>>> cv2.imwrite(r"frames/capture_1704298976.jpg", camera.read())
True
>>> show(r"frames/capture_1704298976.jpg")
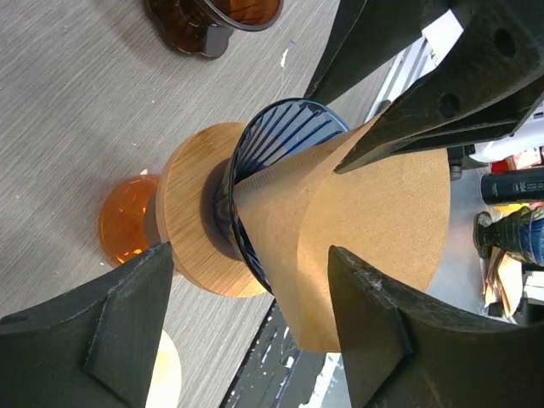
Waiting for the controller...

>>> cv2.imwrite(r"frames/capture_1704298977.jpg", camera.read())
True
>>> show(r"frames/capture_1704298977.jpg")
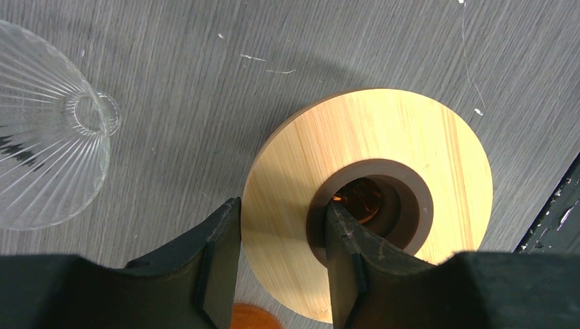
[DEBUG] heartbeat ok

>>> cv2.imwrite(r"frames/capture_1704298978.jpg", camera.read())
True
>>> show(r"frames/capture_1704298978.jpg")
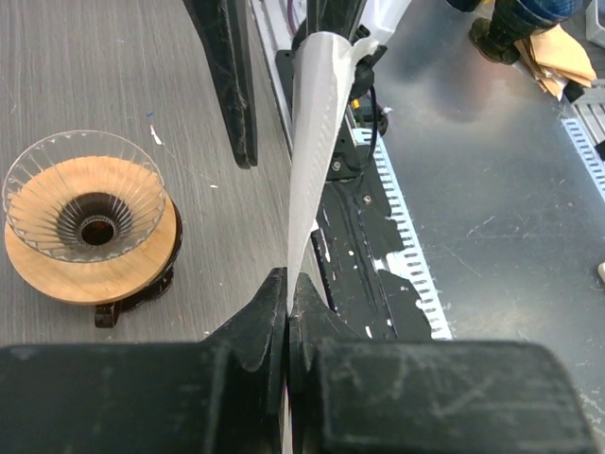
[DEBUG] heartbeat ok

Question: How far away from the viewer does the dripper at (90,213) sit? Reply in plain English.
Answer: Relative to the camera, the dripper at (90,213) sits at a depth of 31.1 centimeters.

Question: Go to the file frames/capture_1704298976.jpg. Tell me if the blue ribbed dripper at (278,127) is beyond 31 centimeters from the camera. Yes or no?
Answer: no

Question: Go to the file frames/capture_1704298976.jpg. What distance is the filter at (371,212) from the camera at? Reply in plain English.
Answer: The estimated depth of the filter at (371,212) from the camera is 17.1 centimeters.

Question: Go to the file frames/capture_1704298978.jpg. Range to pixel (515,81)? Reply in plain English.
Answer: The estimated depth of pixel (515,81) from the camera is 67.4 centimeters.

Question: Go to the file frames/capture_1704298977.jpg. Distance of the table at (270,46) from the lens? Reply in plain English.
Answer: Measured from the camera, the table at (270,46) is 20.7 centimeters away.

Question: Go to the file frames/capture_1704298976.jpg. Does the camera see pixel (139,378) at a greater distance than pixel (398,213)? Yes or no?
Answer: no

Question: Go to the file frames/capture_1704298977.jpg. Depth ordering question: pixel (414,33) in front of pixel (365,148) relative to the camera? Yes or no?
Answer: no

